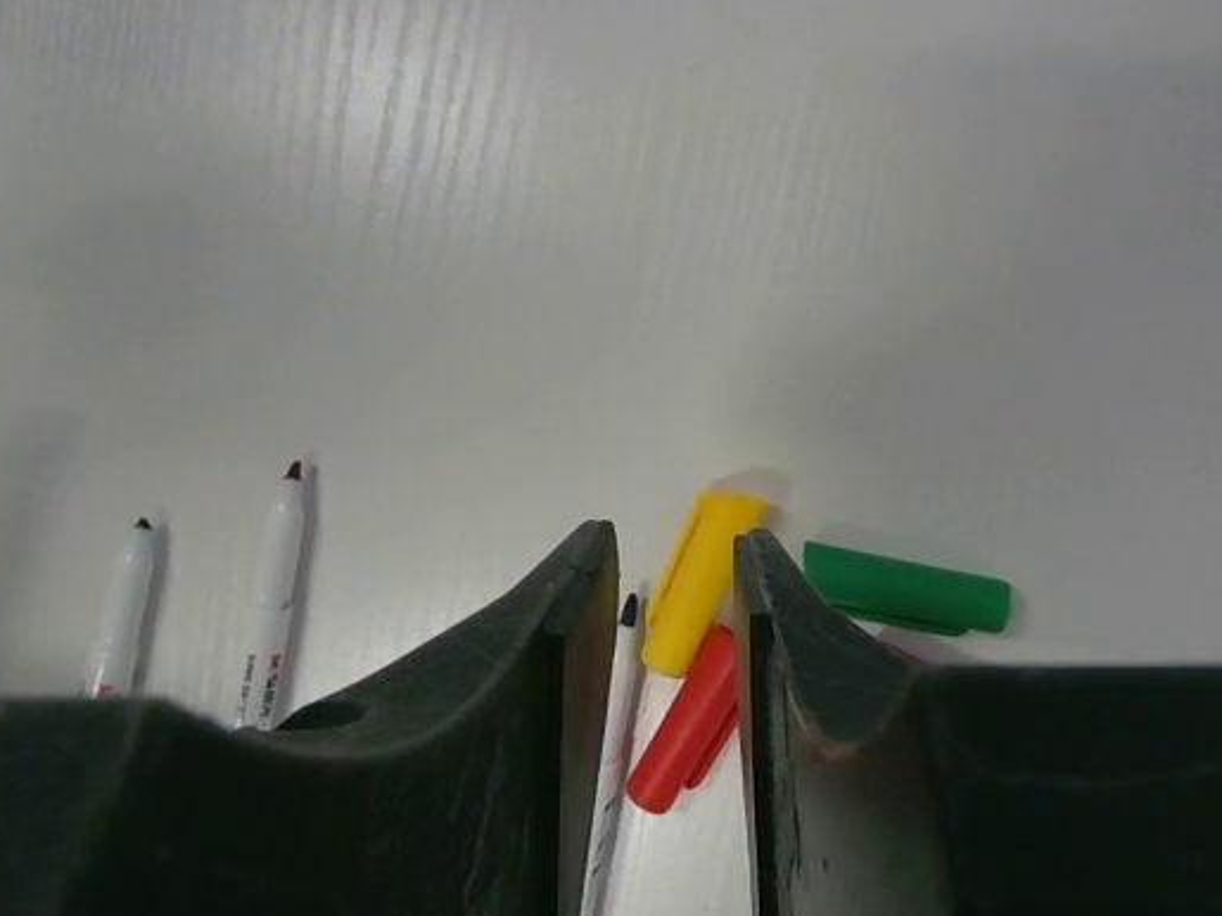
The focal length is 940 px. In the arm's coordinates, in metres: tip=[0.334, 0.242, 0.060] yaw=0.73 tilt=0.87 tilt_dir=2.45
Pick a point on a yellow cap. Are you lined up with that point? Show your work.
Yellow cap: at (689, 592)
Going straight down, the gripper lands at: (737, 503)
Offset right in the picture ≈ -0.010 m
Offset up in the picture ≈ -0.018 m
Picture right, in the arm's axes = (cos(yaw), sin(yaw)) = (cos(0.73), sin(0.73)) = (0.745, 0.667)
Picture up, in the arm's axes = (-sin(yaw), cos(yaw)) = (-0.667, 0.745)
Move = offset right · picture right + offset up · picture up = -0.010 · (0.745, 0.667) + (-0.018) · (-0.667, 0.745) = (0.005, -0.020) m
Target = tip + move = (0.334, 0.242) + (0.005, -0.020) = (0.339, 0.222) m
Length of the move = √(0.005² + (-0.020)²) = 0.021 m
Lined up (within 0.02 m)? 0.021 ≥ 0.02, so no
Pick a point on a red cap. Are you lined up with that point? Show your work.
Red cap: at (701, 720)
Going straight down, the gripper lands at: (737, 503)
Offset right in the picture ≈ -0.007 m
Offset up in the picture ≈ -0.045 m
Picture right, in the arm's axes = (cos(yaw), sin(yaw)) = (cos(0.73), sin(0.73)) = (0.745, 0.667)
Picture up, in the arm's axes = (-sin(yaw), cos(yaw)) = (-0.667, 0.745)
Move = offset right · picture right + offset up · picture up = -0.007 · (0.745, 0.667) + (-0.045) · (-0.667, 0.745) = (0.025, -0.038) m
Target = tip + move = (0.334, 0.242) + (0.025, -0.038) = (0.359, 0.204) m
Length of the move = √(0.025² + (-0.038)²) = 0.045 m
Lined up (within 0.02 m)? 0.045 ≥ 0.02, so no
